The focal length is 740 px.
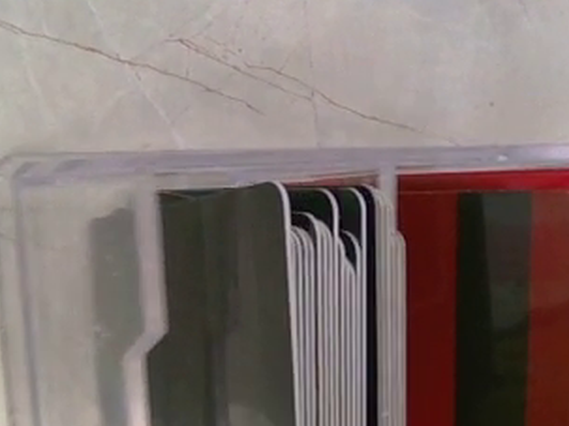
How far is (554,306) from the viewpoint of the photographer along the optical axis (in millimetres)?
125

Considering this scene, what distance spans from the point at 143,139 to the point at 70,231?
22mm

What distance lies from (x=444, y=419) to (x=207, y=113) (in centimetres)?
7.3

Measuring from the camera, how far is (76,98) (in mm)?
138

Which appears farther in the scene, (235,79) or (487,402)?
(235,79)

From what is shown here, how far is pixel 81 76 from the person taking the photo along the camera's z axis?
13.8cm

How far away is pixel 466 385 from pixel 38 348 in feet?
0.258

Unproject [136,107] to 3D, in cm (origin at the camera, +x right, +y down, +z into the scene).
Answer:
(-2.8, -1.9, 14.2)

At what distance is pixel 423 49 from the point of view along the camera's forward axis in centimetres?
16.6

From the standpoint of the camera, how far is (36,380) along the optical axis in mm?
135

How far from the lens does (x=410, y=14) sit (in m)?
0.164

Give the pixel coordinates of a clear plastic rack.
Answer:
[61, 325]

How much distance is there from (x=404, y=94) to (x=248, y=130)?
3.7cm

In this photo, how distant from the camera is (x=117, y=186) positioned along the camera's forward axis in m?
0.141

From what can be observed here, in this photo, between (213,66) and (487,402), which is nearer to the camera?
(487,402)

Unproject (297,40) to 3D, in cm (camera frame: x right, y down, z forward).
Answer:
(0.3, -3.4, 15.4)

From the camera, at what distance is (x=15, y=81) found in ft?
0.439
